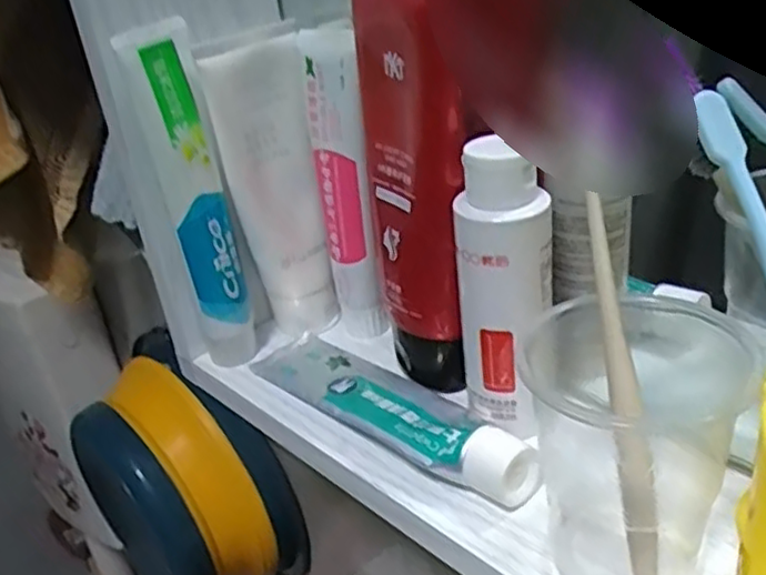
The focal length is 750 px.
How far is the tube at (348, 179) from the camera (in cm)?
38.1
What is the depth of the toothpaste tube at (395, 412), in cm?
34.4
